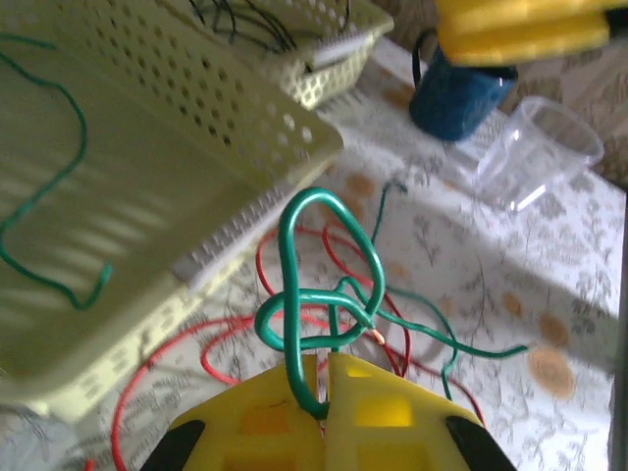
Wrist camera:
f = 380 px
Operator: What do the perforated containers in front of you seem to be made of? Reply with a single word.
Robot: Plastic
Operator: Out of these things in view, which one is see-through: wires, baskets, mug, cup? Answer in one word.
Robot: Cup
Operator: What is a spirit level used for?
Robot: A spirit level is used to check whether a surface is perfectly horizontal or vertical.
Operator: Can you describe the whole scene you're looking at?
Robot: Your yellow gripper fingers are at the bottom of the view, with a looped green wire just in front of them and more red and green wires lying on a floral-patterned surface. To the left is a pale basket with a green wire inside, and behind it is another basket holding dark wires. A blue mug and a clear plastic cup stand towards the upper right.
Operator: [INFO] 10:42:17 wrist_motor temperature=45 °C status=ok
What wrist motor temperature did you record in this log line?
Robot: The recorded wrist motor temperature was 45 °C.
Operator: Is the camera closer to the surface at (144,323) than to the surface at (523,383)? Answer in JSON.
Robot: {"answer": true}
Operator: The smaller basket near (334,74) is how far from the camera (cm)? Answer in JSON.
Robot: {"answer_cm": 37.2}
